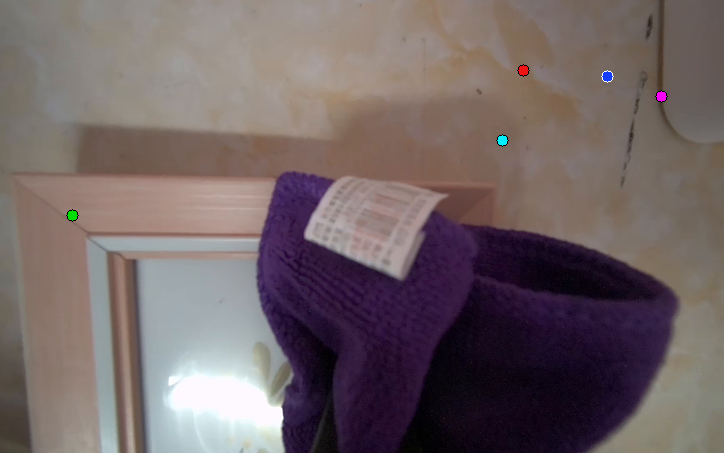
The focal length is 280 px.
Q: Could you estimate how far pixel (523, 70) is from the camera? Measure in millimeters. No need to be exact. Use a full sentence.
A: The estimated depth of pixel (523, 70) from the camera is 111 millimeters.
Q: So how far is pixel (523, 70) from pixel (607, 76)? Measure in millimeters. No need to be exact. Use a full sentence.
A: The Euclidean distance from pixel (523, 70) to pixel (607, 76) measures 36 millimeters.
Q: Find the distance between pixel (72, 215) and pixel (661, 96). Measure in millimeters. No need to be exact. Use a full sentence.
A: Pixel (661, 96) lies at a distance from pixel (72, 215) of about 219 millimeters.
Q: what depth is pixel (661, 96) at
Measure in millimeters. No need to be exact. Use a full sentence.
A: From the look of it, pixel (661, 96) is 116 millimeters from the camera.
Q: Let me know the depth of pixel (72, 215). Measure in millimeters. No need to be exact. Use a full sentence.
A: Pixel (72, 215) is at a depth of 85 millimeters.
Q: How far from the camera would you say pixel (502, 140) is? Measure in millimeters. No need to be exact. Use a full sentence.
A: From the viewpoint of this photo, pixel (502, 140) is 112 millimeters away.
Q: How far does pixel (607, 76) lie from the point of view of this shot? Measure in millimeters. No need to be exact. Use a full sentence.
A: In camera coordinates, pixel (607, 76) has a depth of 114 millimeters.
